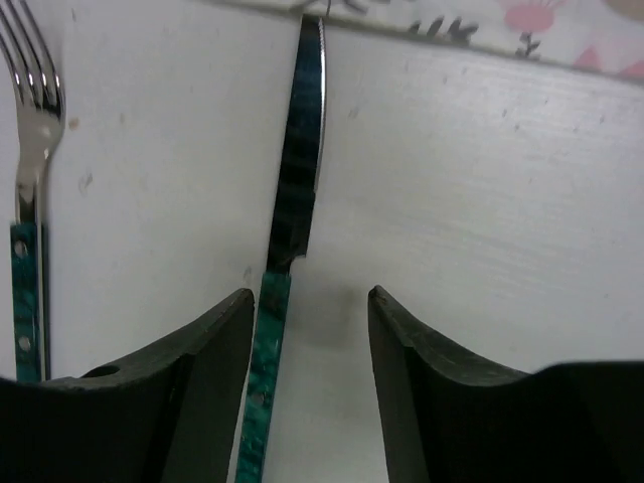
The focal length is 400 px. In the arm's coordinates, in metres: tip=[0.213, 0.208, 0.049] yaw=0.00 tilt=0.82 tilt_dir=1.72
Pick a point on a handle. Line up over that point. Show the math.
Handle: pixel (27, 281)
Spot straight below the gripper: (321, 284)
Offset right in the image ~ -0.140 m
Offset up in the image ~ 0.000 m
Image right, in the arm's axes = (cos(yaw), sin(yaw)) = (cos(0.00), sin(0.00)) = (1.000, 0.000)
Image up, in the arm's axes = (-sin(yaw), cos(yaw)) = (0.000, 1.000)
Move = offset right * image right + offset up * image up = -0.140 * (1.000, 0.000) + 0.000 * (0.000, 1.000) = (-0.140, 0.000) m
Goal = tip + move = (0.213, 0.208) + (-0.140, 0.000) = (0.073, 0.208) m
Length of the move = sqrt((-0.140)**2 + 0.000**2) = 0.140 m
Lined up before the move (within 0.02 m)? 0.140 >= 0.02, so no
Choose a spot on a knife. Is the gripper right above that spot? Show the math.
Knife: pixel (305, 121)
Spot straight below the gripper: (321, 284)
Offset right in the image ~ -0.005 m
Offset up in the image ~ 0.069 m
Image right, in the arm's axes = (cos(yaw), sin(yaw)) = (cos(0.00), sin(0.00)) = (1.000, 0.000)
Image up, in the arm's axes = (-sin(yaw), cos(yaw)) = (0.000, 1.000)
Move = offset right * image right + offset up * image up = -0.005 * (1.000, 0.000) + 0.069 * (0.000, 1.000) = (-0.005, 0.069) m
Goal = tip + move = (0.213, 0.208) + (-0.005, 0.069) = (0.208, 0.277) m
Length of the move = sqrt((-0.005)**2 + 0.069**2) = 0.069 m
Lined up (within 0.02 m)? 0.069 >= 0.02, so no
